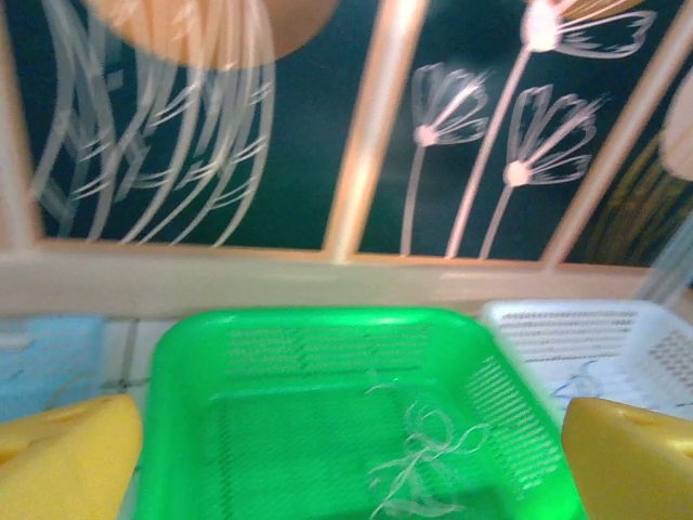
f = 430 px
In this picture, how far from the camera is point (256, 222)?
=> 0.495 meters.
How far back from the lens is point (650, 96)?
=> 0.536 meters.
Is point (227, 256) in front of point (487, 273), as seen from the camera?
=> Yes.
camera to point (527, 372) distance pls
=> 0.452 meters.
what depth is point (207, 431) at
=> 0.421 meters.
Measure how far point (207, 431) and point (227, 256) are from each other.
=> 0.196 meters.
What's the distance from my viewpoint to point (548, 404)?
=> 0.419 meters.
